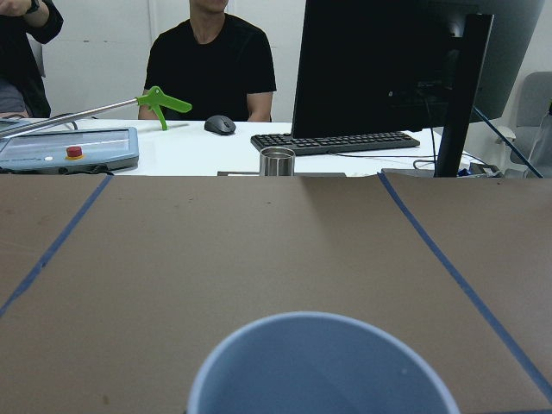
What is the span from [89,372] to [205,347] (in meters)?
0.079

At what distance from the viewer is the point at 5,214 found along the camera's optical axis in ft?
1.510

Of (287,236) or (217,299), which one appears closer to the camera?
(217,299)

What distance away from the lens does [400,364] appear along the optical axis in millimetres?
166

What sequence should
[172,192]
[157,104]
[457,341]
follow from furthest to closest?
[157,104] → [172,192] → [457,341]

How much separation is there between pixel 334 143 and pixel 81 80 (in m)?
1.865

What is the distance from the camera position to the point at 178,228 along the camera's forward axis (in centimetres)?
44.9

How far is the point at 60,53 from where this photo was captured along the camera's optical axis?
221.3cm

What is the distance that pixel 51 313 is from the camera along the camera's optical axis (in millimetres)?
319

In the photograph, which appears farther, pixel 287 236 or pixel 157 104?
pixel 157 104

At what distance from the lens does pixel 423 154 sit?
103.5cm

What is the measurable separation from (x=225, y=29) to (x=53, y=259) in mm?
1239

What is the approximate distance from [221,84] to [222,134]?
1.296 feet

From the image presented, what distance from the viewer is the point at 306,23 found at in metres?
0.570

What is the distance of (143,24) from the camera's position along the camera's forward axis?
220.6 cm

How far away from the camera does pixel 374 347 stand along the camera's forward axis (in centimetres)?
17.4

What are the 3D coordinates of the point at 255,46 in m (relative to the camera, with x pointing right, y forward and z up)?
(-0.075, 1.404, 0.562)

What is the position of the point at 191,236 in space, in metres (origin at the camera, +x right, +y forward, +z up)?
(-0.093, 0.435, -0.034)

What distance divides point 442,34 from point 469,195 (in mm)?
286

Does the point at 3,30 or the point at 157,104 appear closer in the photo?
the point at 157,104

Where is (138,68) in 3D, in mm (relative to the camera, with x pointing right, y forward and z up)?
(-798, 2294, 790)

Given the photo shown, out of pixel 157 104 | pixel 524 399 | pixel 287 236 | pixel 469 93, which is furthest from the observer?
pixel 157 104

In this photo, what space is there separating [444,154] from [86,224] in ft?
1.904
